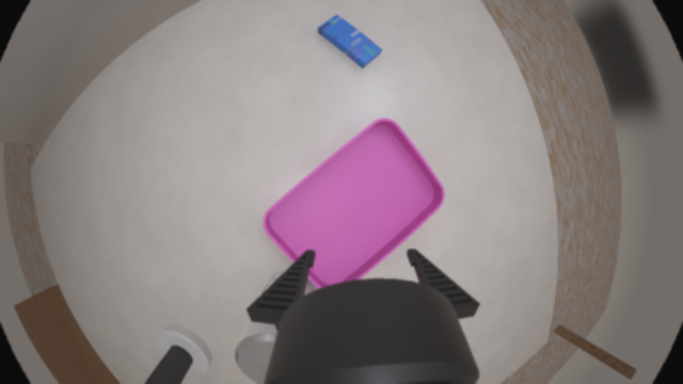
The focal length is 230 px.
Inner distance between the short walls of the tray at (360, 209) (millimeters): 171
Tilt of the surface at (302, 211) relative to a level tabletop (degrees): 0
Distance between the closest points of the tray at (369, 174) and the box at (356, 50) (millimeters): 68
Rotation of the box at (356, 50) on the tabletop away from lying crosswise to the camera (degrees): 43
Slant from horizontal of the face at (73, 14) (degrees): 90
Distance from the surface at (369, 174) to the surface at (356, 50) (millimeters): 145
